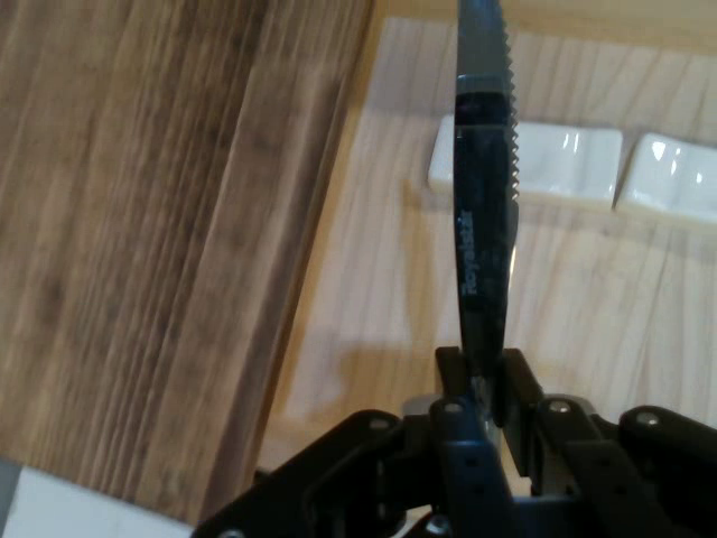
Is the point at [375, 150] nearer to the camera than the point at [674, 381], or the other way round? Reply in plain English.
The point at [674, 381] is closer to the camera.
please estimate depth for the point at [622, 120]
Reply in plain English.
40.3 cm.
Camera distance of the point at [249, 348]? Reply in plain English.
Somewhere near 32.5 cm.
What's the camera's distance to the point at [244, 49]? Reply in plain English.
Its depth is about 34.7 cm.
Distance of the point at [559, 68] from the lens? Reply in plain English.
I'd estimate 41.8 cm.
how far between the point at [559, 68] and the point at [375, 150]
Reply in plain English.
About 12.3 cm, straight-line.
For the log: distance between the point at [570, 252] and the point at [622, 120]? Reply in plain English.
I get 8.4 cm.
